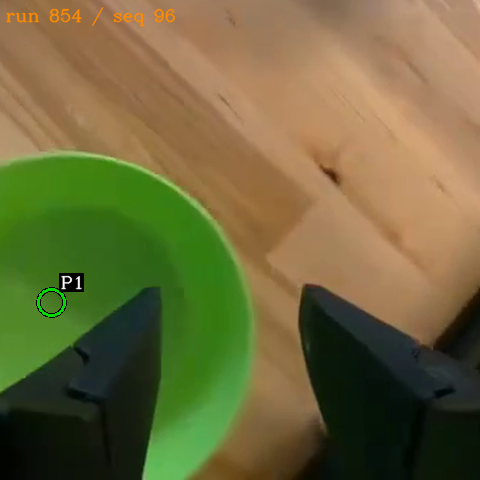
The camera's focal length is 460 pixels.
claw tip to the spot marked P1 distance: 10.3 cm
